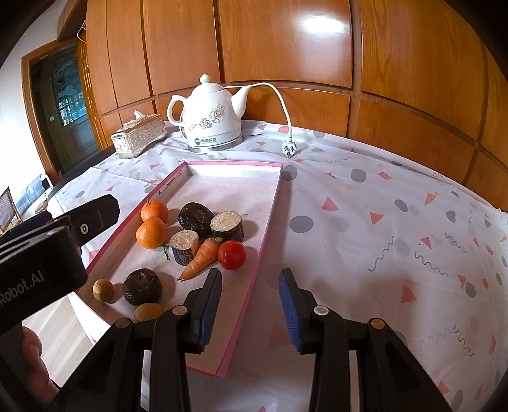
So between the silver tissue box @ column 137, row 136 and the red tomato @ column 231, row 254, which one is the smaller item in reality?
=> red tomato
The silver tissue box @ column 137, row 136 doesn't move. Which way, right or left, does the red tomato @ column 231, row 254 need to travel in the image to reach it?
=> left
The carrot @ column 201, row 258 doesn't move. Which direction in the frame, up or down, does the silver tissue box @ column 137, row 136 have to travel to reach it?
=> down
Considering only the image's vertical axis, to reach the white floral electric kettle @ column 212, row 117, which way does the carrot @ column 201, row 258 need to move?
=> up
